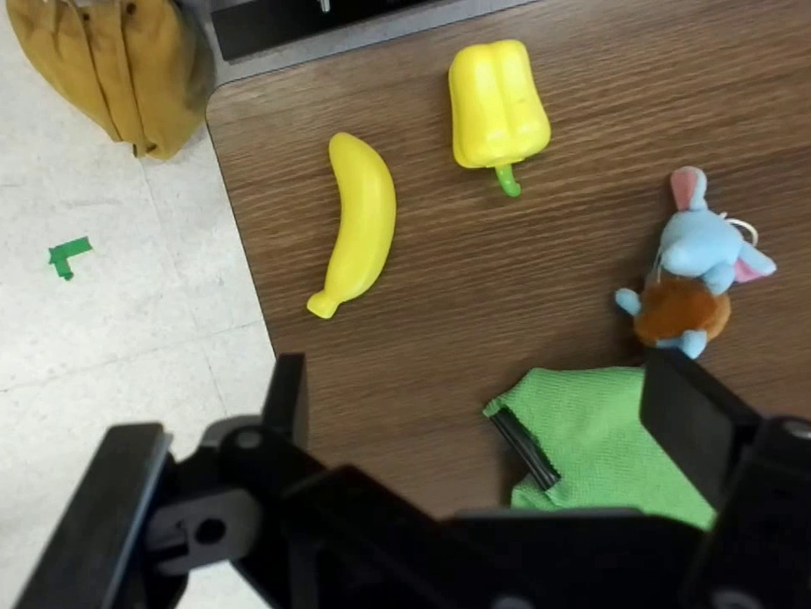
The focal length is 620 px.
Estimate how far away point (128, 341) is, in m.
1.08
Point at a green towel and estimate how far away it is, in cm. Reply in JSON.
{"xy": [574, 407], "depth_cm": 34.2}
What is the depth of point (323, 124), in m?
0.33
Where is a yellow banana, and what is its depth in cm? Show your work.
Location: (363, 178)
Edge pixels: (345, 301), (367, 144)
Size in the image = √((367 − 345)² + (301 − 144)²) = 159 px
Physical size ≈ 8.2 cm
Depth = focal length × physical size ÷ size in the image = 620 × 8.2 ÷ 159 = 32.0 cm
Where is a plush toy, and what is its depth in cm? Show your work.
Location: (705, 252)
Edge pixels: (667, 272), (726, 219)
Size in the image = √((726 − 667)² + (272 − 219)²) = 79 px
Physical size ≈ 4.1 cm
Depth = focal length × physical size ÷ size in the image = 620 × 4.1 ÷ 79 = 32.2 cm
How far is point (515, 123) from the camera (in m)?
0.28
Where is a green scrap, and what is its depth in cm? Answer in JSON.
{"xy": [78, 246], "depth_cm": 103.7}
